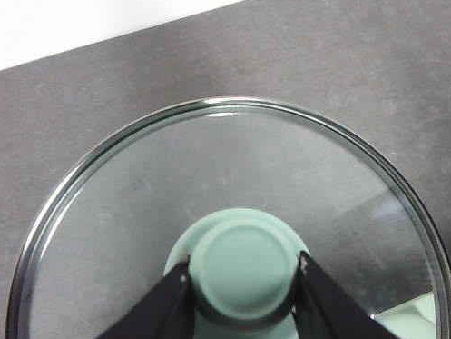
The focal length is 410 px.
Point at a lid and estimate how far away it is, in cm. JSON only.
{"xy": [369, 247], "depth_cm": 37.1}
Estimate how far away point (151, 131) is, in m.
0.169
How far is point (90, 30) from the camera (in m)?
0.454
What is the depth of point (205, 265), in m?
0.107
